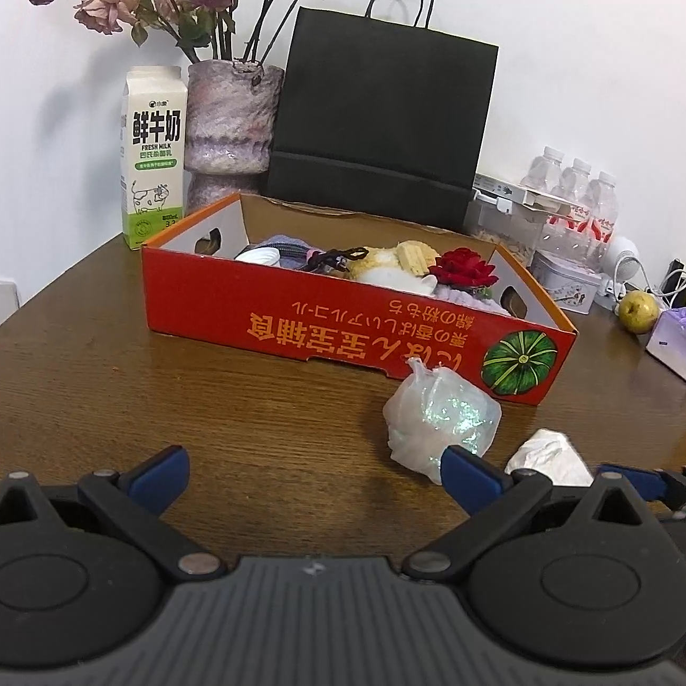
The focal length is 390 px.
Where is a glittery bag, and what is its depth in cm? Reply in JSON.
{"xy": [436, 408], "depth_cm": 17.8}
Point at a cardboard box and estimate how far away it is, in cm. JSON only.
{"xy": [298, 315], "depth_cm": 26.3}
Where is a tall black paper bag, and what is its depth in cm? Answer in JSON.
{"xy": [383, 108], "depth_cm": 39.6}
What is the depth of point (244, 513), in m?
0.17
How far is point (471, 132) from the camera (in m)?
0.39
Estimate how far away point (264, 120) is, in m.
0.41
